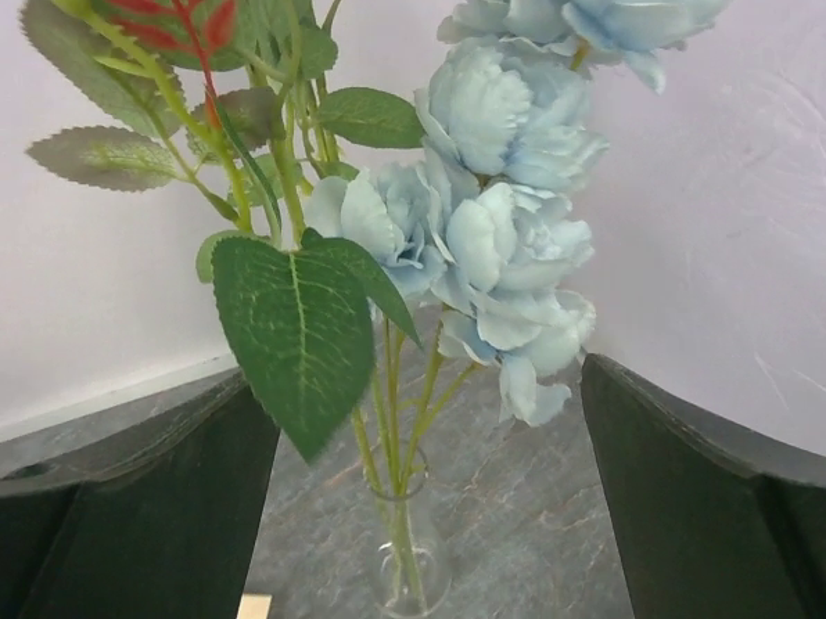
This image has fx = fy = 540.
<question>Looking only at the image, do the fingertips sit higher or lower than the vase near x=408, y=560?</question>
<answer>Higher.</answer>
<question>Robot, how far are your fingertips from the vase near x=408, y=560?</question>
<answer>11.4 inches.</answer>
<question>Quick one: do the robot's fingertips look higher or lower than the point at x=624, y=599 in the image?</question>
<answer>Higher.</answer>
